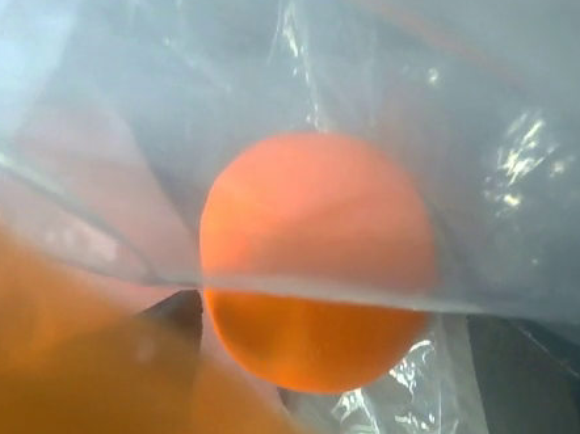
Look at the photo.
The 3D distance between the surface at <576, 239> and the orange fake fruit at <314, 274> comes to 65 mm.
In camera coordinates, the orange fake fruit at <314, 274> has a depth of 119 mm.
As the crow flies, the surface at <547, 240> to the surface at <576, 152> is 23 mm.
